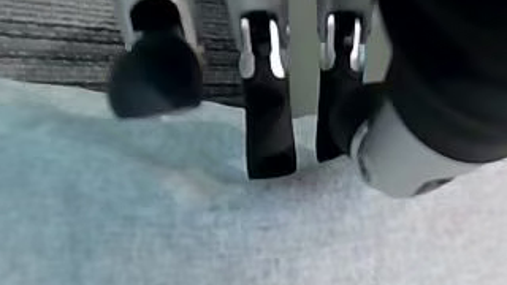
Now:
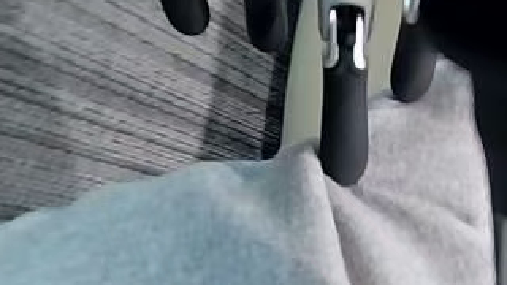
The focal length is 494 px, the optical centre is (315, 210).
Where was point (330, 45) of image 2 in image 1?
moved
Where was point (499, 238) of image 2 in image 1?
on the gripper
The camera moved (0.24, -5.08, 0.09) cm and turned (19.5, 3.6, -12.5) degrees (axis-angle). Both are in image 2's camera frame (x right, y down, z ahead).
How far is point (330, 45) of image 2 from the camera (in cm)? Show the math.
In image 1: it moved, so can't triangulate
Estimated depth ≈ 15.6 cm
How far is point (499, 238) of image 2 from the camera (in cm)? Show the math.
In image 1: it moves with the camera, so can't triangulate
Estimated depth ≈ 7.5 cm
